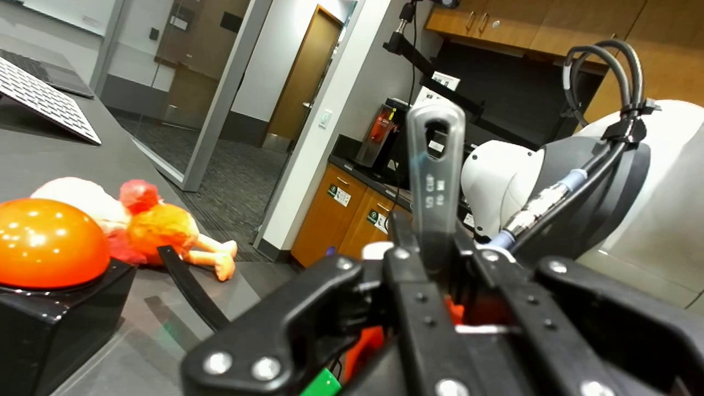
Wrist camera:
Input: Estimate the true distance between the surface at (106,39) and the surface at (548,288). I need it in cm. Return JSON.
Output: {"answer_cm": 567.8}
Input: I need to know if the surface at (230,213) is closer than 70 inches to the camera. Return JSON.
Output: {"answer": false}
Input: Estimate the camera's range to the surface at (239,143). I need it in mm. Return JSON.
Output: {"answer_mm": 5582}
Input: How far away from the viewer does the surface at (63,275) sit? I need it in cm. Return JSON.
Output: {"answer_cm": 26.5}
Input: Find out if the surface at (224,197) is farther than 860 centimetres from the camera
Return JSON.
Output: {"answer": false}
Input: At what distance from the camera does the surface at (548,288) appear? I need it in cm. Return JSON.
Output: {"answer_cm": 11.8}
